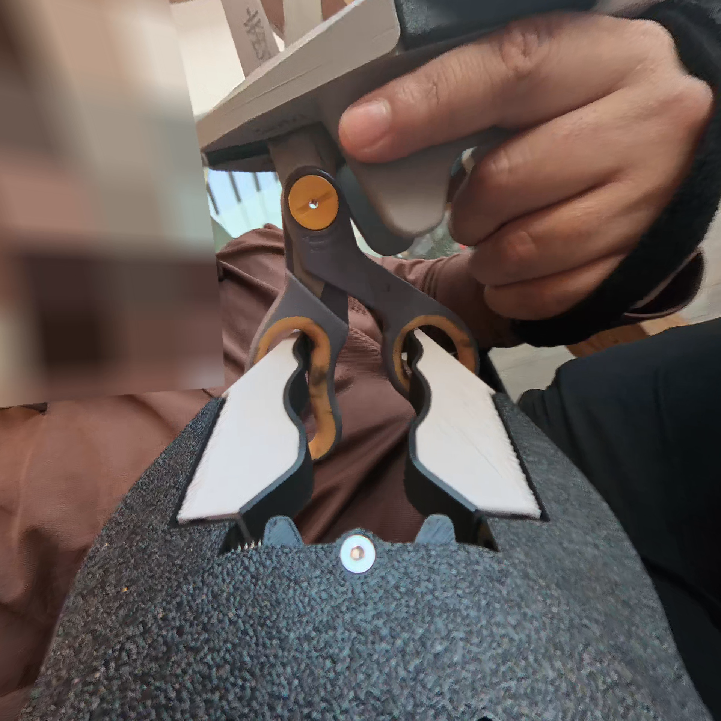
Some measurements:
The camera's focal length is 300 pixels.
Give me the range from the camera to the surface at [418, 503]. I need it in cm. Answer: That's 7.5 centimeters.
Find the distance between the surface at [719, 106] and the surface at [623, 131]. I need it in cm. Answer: Around 2.5 centimeters, point to point.
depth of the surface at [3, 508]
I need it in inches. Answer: Approximately 7.7 inches.
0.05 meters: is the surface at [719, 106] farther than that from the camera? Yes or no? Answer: Yes.
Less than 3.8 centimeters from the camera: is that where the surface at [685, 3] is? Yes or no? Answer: No.
